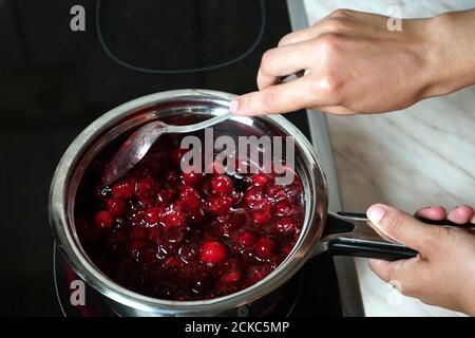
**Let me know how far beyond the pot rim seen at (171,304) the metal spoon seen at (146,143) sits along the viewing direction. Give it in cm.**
9.8 centimetres

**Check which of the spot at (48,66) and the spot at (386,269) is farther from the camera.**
the spot at (48,66)

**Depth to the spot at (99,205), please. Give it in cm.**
70.9 centimetres

